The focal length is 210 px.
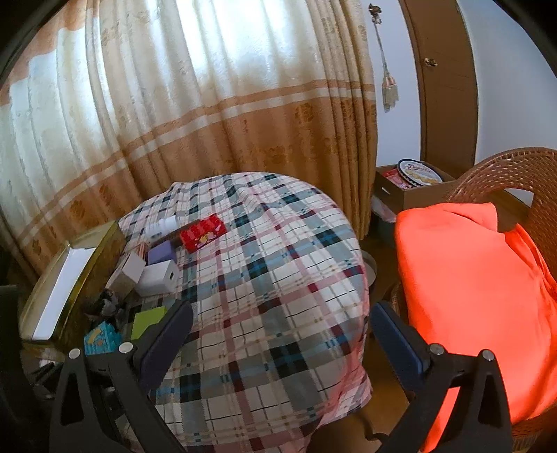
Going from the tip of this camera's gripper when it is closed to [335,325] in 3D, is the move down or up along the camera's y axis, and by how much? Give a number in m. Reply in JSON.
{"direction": "down", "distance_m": 0.027}

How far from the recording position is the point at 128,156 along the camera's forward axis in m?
0.535

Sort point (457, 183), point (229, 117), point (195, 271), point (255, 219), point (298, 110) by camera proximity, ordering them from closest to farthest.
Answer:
point (195, 271), point (255, 219), point (457, 183), point (229, 117), point (298, 110)

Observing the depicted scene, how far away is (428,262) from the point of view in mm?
311

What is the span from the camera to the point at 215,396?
11.7cm

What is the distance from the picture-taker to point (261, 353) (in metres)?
0.140

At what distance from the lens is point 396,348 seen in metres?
0.073

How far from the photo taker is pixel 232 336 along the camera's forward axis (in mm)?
159

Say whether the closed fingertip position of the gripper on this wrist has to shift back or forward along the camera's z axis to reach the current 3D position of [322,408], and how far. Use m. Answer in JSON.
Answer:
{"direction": "back", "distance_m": 0.026}

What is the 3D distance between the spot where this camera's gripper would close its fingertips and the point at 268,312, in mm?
47

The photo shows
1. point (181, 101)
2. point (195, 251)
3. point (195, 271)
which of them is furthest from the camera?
point (181, 101)

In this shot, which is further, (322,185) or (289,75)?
(322,185)

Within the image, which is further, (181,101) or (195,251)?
(181,101)

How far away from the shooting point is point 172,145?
552mm

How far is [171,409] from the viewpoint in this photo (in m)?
0.108

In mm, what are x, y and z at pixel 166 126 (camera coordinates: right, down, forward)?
(-346, -344, 516)

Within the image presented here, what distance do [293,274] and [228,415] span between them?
13.5cm

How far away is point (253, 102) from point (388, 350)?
2.470ft

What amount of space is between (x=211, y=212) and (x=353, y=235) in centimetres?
24.1

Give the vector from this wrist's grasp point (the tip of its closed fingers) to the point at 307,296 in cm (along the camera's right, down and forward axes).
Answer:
(2.1, 1.0, 4.4)

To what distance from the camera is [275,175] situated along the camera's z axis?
39.6cm

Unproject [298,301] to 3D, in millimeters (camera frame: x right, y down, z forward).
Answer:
(15, 51, 171)

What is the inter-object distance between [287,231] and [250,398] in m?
0.182

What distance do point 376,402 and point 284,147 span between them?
923 mm

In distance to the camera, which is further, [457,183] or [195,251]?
[457,183]

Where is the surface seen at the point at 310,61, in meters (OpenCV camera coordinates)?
(0.098, -0.598, 0.525)

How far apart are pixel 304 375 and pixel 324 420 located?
0.042m
